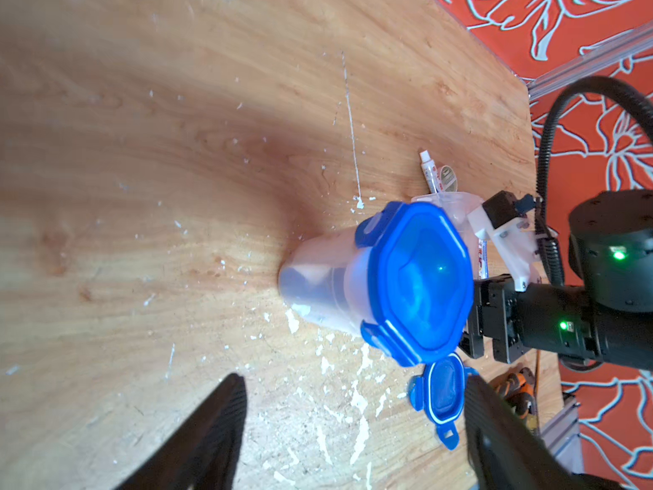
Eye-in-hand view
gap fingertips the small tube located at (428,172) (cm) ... 32.8
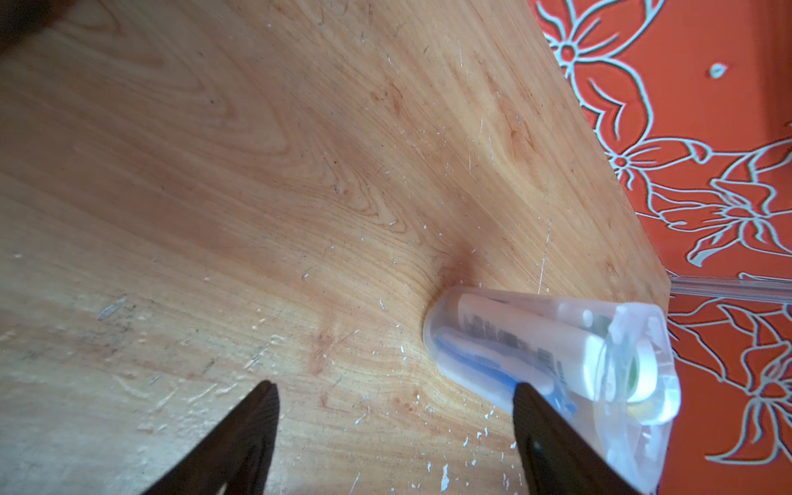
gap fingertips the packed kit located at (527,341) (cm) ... 10.4
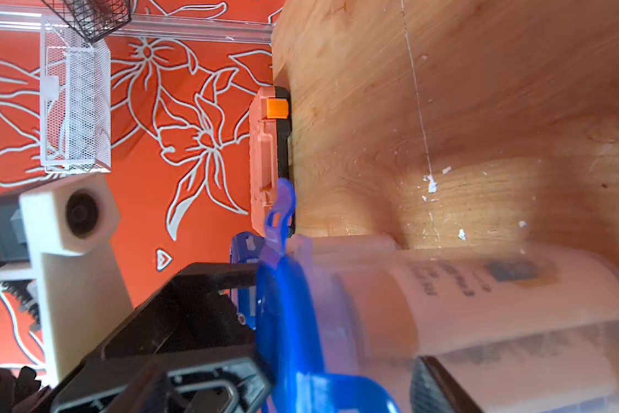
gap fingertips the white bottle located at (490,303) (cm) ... 8.2
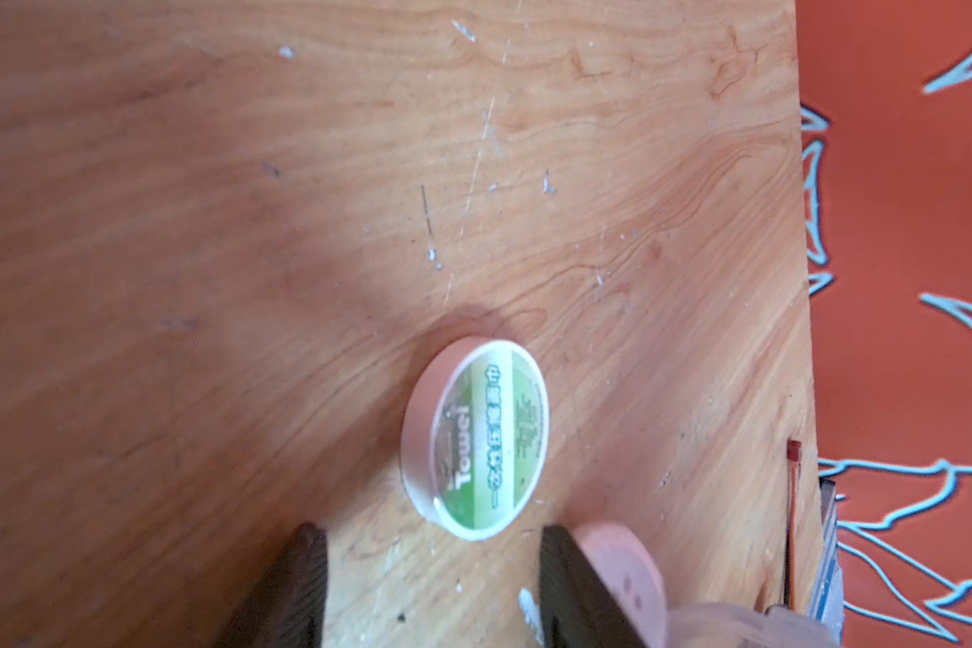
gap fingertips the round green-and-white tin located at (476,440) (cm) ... 2.5
